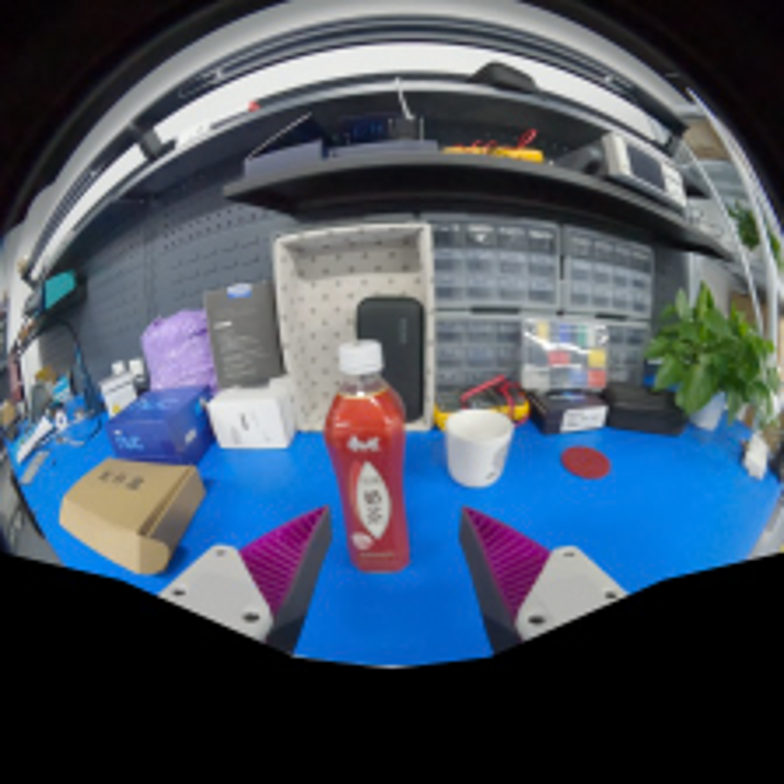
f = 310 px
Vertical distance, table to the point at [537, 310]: 0.205 m
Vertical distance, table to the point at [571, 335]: 0.165 m
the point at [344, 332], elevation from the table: 0.173 m
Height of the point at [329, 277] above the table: 0.279 m
